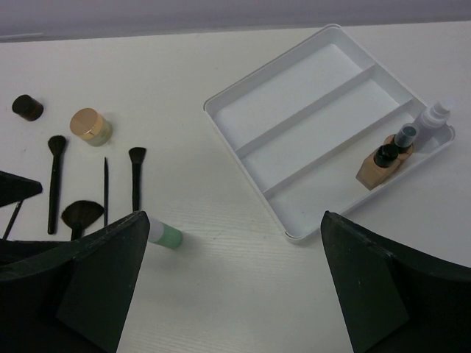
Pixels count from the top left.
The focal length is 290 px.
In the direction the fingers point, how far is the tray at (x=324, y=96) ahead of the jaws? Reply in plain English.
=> Measured along the approach axis, the fingertips are short of the tray at (x=324, y=96) by 0.312 m.
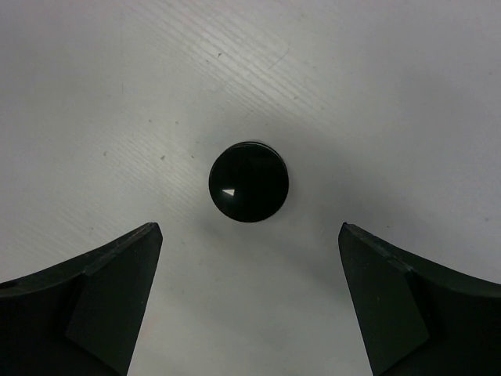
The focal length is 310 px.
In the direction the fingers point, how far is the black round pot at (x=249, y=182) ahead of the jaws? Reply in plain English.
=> Measured along the approach axis, the fingertips are short of the black round pot at (x=249, y=182) by 0.033 m.
